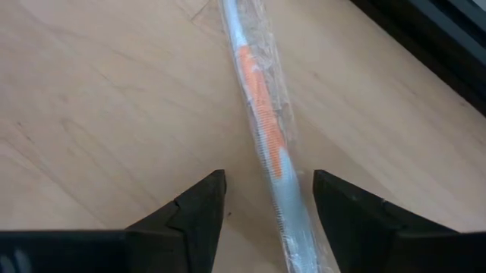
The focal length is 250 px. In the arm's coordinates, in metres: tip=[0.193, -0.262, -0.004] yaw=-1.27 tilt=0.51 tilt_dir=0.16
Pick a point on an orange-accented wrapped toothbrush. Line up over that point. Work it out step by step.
Orange-accented wrapped toothbrush: pixel (259, 120)
Going straight down, the gripper lands at: (268, 178)
Error right in the image ≈ -0.004 m
Error up in the image ≈ 0.025 m
Image right, in the arm's axes = (cos(yaw), sin(yaw)) = (cos(-1.27), sin(-1.27)) = (0.296, -0.955)
Image up, in the arm's axes = (-sin(yaw), cos(yaw)) = (0.955, 0.296)
Move = error right * image right + error up * image up = -0.004 * (0.296, -0.955) + 0.025 * (0.955, 0.296) = (0.023, 0.011) m
Goal = tip + move = (0.193, -0.262) + (0.023, 0.011) = (0.216, -0.251) m
Length of the move = sqrt(0.023^2 + 0.011^2) = 0.025 m
Lined up before the move (within 0.02 m)? 0.025 >= 0.02, so no
